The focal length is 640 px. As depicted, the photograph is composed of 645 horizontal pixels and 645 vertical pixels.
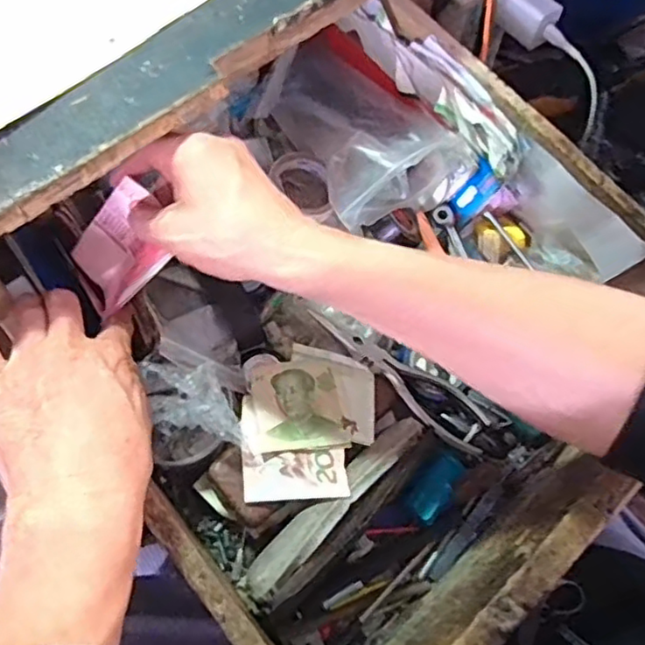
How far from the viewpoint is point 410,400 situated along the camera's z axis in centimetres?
47.5

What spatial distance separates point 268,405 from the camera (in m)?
0.44

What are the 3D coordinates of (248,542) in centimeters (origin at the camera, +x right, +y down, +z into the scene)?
(-5.4, 15.2, 46.5)

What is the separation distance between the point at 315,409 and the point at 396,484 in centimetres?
7.1

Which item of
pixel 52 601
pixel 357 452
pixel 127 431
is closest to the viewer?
pixel 52 601

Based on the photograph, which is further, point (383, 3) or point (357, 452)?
point (383, 3)

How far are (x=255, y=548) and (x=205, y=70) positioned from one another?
12.74 inches

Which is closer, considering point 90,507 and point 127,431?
point 90,507

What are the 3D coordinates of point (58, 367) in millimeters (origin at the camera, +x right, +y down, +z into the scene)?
(-145, 23, 340)

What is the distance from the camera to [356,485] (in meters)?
0.43

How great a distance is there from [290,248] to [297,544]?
0.614 feet

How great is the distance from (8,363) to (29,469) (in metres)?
0.07

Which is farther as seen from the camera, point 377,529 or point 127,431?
point 377,529

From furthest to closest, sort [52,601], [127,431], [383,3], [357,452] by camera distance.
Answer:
[383,3] > [357,452] > [127,431] > [52,601]

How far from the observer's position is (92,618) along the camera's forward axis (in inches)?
11.10

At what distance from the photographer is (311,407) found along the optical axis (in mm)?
449

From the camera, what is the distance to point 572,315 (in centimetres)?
32.9

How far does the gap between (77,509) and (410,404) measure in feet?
0.81

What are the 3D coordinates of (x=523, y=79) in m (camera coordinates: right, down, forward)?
(0.238, -0.294, 0.770)

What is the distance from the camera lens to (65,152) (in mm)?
332

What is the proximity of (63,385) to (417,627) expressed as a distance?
27.1 cm

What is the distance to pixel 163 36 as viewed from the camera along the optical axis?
37.1cm

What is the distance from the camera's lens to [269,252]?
0.35 metres
